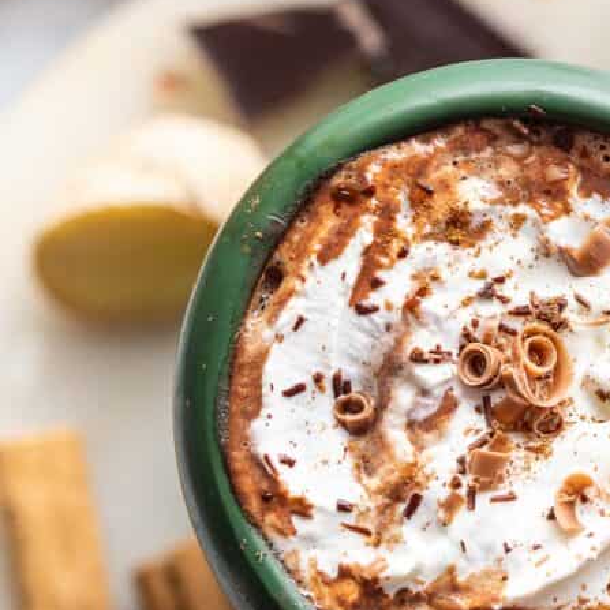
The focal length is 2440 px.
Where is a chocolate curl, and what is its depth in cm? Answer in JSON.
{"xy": [538, 366], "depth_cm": 31.5}
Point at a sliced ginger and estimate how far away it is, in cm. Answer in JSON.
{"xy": [143, 219], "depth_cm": 37.7}
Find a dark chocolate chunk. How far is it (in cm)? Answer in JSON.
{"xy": [418, 21], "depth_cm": 39.7}
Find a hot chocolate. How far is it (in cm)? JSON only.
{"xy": [519, 405], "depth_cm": 31.4}
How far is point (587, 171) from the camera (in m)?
0.325
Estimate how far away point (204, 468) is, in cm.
31.9
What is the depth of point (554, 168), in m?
0.325
